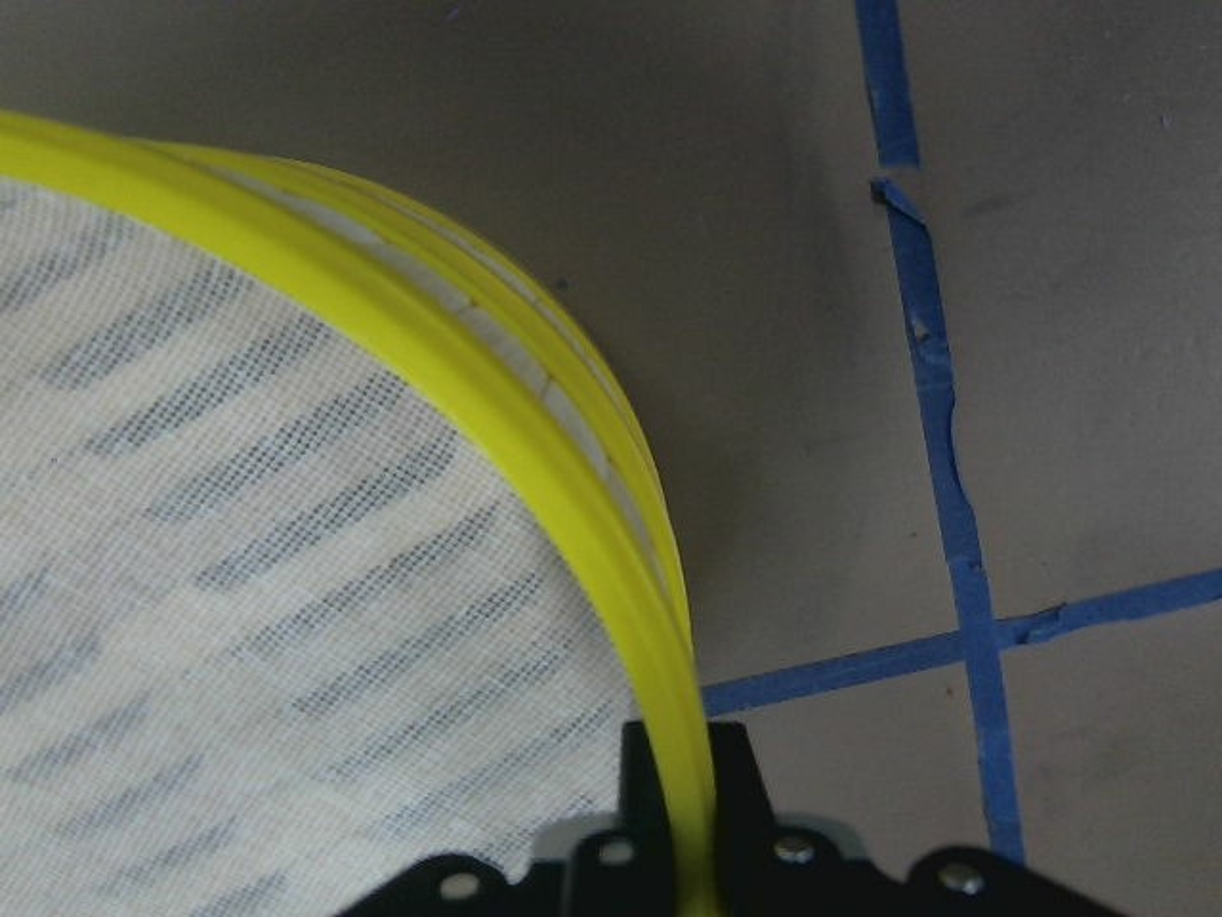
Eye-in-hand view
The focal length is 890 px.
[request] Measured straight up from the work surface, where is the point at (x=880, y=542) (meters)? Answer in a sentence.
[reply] Measured up from the work surface, the point at (x=880, y=542) is at 0.000 m.
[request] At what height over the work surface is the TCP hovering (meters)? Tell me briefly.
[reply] The fingertips are 0.092 m off the work surface.
